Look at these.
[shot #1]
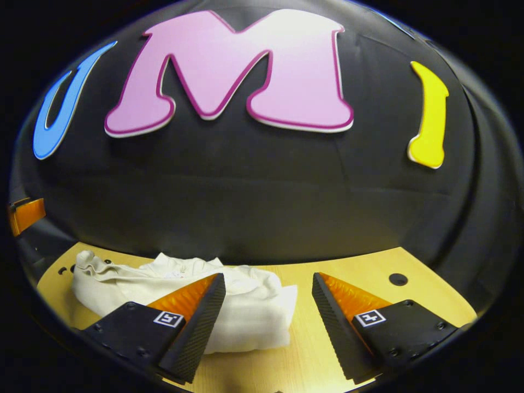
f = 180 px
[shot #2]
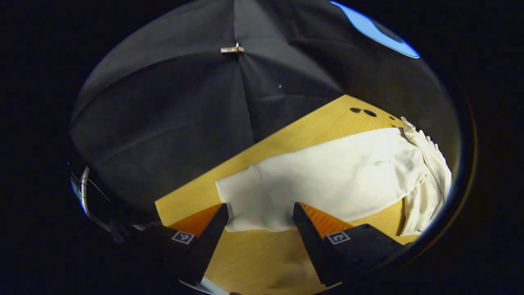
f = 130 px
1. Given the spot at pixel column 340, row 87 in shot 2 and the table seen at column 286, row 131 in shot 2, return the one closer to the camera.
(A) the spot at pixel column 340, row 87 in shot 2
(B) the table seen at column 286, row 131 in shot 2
B
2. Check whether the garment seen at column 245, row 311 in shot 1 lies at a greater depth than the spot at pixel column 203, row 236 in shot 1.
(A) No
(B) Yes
A
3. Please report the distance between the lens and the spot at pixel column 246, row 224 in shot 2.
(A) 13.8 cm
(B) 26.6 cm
A
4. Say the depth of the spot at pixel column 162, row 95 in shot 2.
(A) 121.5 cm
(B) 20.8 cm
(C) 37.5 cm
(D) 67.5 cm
C
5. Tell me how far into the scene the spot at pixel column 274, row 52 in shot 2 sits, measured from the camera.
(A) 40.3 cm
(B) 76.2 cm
A
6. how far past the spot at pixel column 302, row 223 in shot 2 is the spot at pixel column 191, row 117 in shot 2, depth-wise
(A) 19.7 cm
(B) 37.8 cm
B
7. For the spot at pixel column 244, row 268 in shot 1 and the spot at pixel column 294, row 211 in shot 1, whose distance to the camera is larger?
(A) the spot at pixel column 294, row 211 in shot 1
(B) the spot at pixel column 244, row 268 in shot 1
B
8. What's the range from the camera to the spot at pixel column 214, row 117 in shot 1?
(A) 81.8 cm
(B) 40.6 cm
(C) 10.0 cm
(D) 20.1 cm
D
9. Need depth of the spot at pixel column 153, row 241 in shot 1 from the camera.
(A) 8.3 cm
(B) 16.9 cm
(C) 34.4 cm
C
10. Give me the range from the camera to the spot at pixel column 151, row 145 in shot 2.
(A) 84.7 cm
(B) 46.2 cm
B
